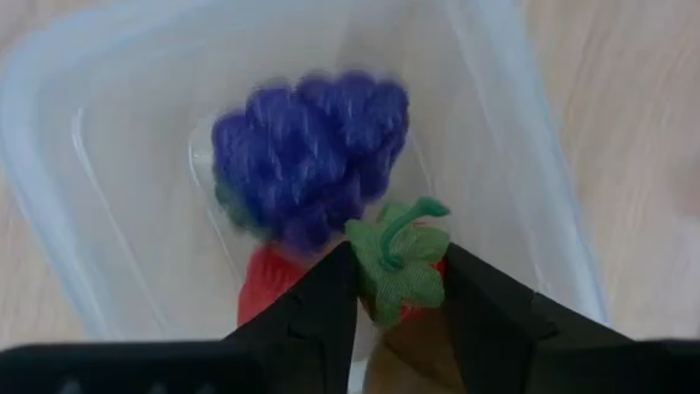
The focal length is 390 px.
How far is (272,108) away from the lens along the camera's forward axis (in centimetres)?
9.8

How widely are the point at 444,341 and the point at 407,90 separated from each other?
88 millimetres

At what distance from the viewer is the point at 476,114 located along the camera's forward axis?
0.150 metres

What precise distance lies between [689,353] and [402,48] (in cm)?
13.1

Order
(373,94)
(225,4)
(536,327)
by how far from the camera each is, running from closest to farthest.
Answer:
1. (536,327)
2. (373,94)
3. (225,4)

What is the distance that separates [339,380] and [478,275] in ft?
0.115

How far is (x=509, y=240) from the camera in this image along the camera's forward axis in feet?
0.515

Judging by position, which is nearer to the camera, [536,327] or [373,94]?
[536,327]

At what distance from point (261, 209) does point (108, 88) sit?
0.080 meters

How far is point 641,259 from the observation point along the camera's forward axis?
0.164 metres

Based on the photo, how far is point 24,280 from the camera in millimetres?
140

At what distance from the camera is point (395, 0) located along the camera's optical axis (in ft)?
0.466

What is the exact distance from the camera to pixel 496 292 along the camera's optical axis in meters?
0.073

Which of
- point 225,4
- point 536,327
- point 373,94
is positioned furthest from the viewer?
point 225,4

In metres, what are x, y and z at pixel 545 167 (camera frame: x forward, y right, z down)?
(0.155, 0.079, -0.012)

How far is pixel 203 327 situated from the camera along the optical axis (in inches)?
5.83

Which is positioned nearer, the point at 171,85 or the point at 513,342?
the point at 513,342

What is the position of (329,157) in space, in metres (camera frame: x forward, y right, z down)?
(0.099, -0.005, -0.010)

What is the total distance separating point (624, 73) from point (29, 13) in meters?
0.217

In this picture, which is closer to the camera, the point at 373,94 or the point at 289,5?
the point at 373,94

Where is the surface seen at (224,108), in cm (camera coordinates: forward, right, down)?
(14.0, -4.4, -3.1)

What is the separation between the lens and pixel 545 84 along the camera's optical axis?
15.1 cm

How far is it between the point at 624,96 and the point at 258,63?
0.146 m
